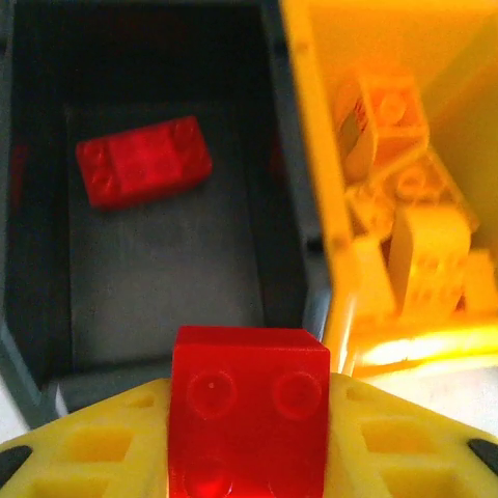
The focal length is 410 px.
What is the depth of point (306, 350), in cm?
7.5
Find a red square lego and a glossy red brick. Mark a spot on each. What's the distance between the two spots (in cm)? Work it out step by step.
Red square lego: pixel (156, 161), depth ≈ 21.0 cm
Glossy red brick: pixel (248, 410), depth ≈ 7.4 cm
Gap in the image plane ≈ 8.7 cm
Depth gap = 21.0 − 7.4 = 13.6 cm
Total distance = √(gap in the image plane² + depth gap²) = √(8.7² + 13.6²) = 16.1 cm
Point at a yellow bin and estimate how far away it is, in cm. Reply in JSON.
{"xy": [465, 49], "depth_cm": 21.6}
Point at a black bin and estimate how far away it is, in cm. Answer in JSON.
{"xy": [87, 291], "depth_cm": 20.8}
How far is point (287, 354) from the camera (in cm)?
7.4
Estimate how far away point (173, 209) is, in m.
0.226
